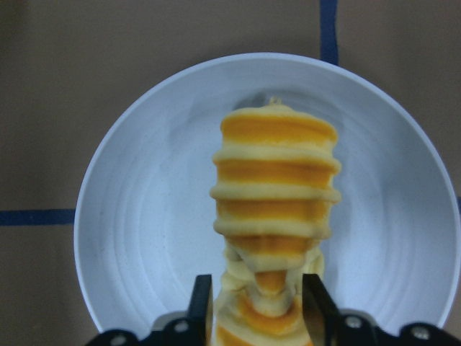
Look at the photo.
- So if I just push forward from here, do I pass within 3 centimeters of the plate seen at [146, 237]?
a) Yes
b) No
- b)
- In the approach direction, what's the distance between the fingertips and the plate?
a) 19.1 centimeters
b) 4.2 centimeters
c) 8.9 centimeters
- b)
